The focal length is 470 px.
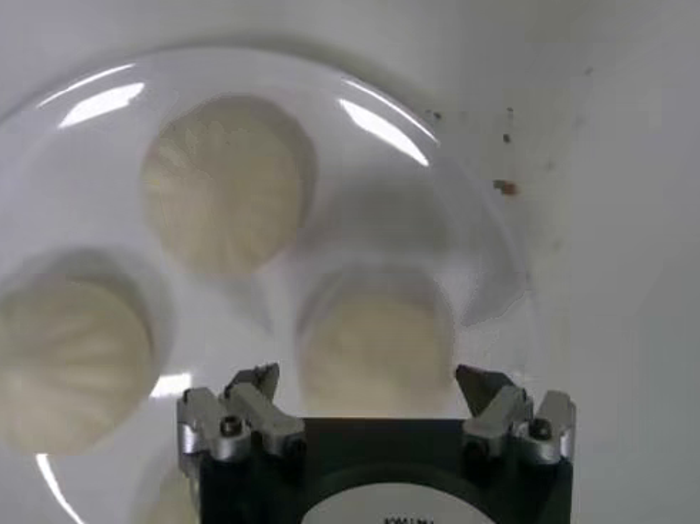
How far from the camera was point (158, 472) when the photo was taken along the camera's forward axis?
0.801ft

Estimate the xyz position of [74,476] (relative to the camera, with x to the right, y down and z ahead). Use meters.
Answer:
(-0.142, 0.111, 0.237)

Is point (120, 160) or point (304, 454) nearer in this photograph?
point (304, 454)

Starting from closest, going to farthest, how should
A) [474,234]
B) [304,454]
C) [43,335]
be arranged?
1. [304,454]
2. [43,335]
3. [474,234]

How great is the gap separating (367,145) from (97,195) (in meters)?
0.143

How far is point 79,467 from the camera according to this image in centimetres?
23.8

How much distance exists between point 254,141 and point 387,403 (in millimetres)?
161

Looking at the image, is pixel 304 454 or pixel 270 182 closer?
pixel 304 454

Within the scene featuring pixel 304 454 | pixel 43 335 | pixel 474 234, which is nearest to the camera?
pixel 304 454

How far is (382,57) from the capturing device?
27.2cm

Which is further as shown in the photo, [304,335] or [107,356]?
[304,335]

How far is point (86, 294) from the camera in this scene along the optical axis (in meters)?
0.228

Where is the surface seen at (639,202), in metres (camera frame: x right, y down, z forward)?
(0.182, -0.037, 0.292)

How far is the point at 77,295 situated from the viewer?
0.227 meters

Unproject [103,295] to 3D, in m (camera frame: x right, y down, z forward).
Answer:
(-0.122, 0.017, 0.229)

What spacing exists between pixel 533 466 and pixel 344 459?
5.9 cm

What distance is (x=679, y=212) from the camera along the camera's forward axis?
296 millimetres

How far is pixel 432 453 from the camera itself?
5.81 inches

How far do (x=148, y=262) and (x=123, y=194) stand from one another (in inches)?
1.48

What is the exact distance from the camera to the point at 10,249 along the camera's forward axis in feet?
0.746

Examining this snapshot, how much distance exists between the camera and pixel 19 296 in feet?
0.733

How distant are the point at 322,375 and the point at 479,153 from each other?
0.521 ft

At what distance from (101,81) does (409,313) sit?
0.199m
